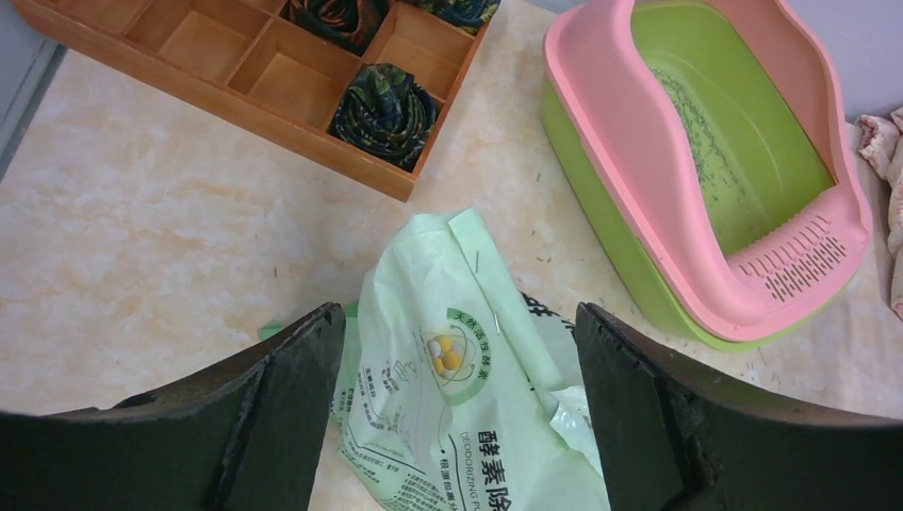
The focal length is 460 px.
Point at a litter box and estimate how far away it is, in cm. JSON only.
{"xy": [694, 112], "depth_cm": 57.9}
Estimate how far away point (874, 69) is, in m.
0.614
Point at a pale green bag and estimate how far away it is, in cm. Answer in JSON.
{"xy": [446, 407], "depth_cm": 23.4}
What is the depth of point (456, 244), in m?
0.242
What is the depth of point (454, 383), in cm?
22.7
